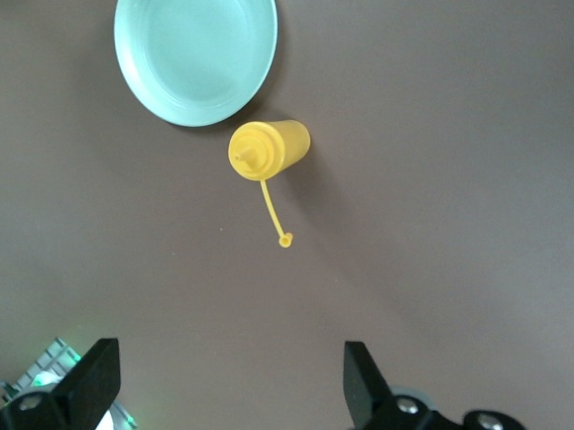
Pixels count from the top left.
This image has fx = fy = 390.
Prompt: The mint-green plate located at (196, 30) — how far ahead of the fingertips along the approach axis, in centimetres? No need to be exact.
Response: Approx. 30 cm.

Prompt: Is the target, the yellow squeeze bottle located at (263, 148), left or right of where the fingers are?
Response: Right.

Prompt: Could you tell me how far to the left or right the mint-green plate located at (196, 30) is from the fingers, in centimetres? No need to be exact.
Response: Left 6 cm.

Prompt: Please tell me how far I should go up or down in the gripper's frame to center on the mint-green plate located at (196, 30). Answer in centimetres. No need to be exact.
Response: Up 23 cm.

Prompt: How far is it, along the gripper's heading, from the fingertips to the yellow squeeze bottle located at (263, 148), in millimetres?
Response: Approx. 140 mm.

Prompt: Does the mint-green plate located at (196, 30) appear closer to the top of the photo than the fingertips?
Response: Yes.

